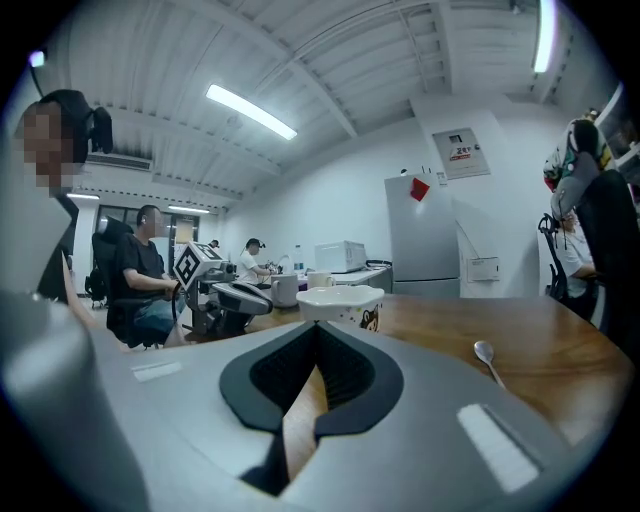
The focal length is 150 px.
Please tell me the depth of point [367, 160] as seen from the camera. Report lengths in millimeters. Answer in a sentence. Looking through the camera, point [367, 160] is about 1812 mm away.
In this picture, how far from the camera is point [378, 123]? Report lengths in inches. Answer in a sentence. Relative to the camera, point [378, 123] sits at a depth of 66.8 in.
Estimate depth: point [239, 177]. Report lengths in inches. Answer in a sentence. Seen from the camera, point [239, 177] lies at a depth of 117.0 in.
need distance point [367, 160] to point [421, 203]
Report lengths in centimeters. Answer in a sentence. As the crow flies, point [367, 160] to point [421, 203] is 117.5 cm.
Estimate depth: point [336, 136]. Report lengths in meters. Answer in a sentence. Point [336, 136] sits 2.077 m from the camera.
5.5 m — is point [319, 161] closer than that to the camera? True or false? True.
